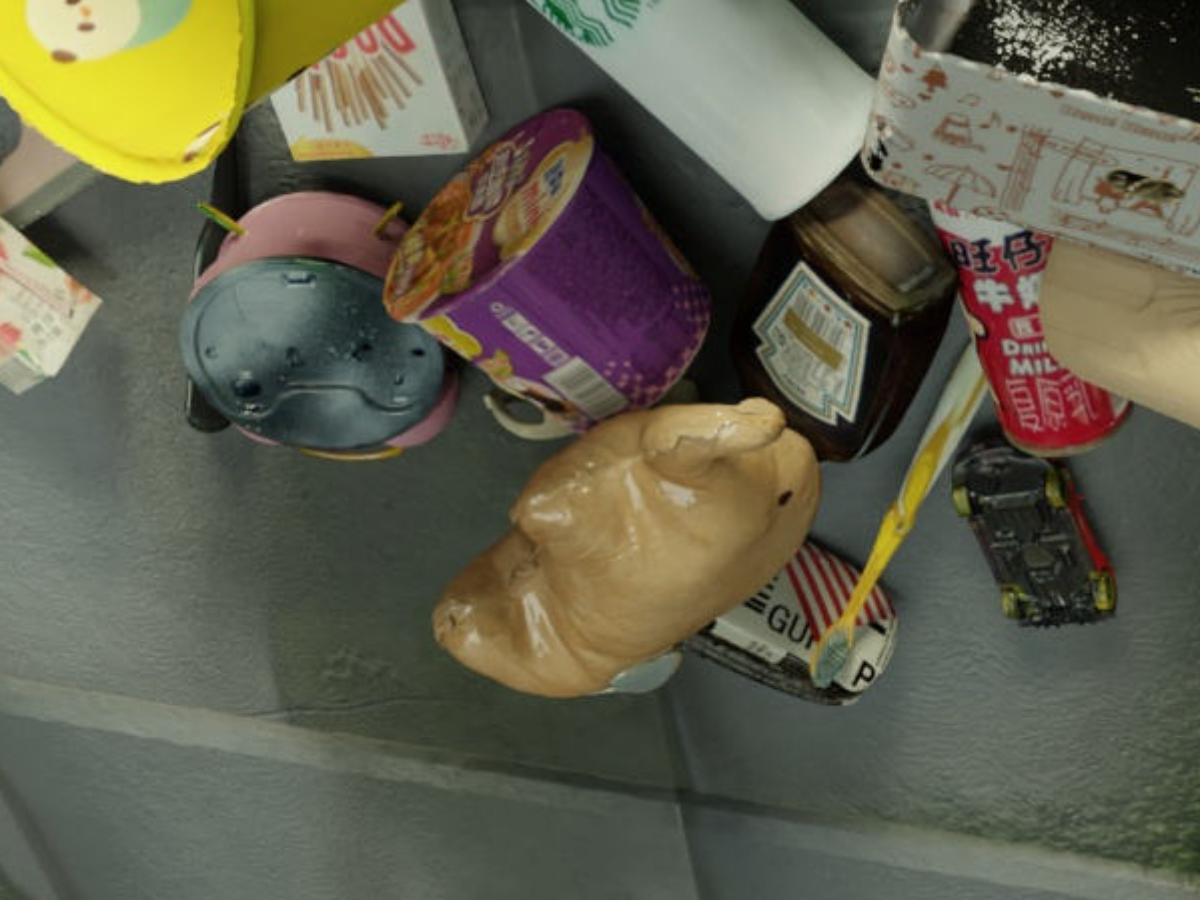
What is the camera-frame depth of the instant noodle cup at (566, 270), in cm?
75.4
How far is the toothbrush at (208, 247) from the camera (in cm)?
85.8
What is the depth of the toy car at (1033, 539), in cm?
79.5
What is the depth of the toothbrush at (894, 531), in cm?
78.5
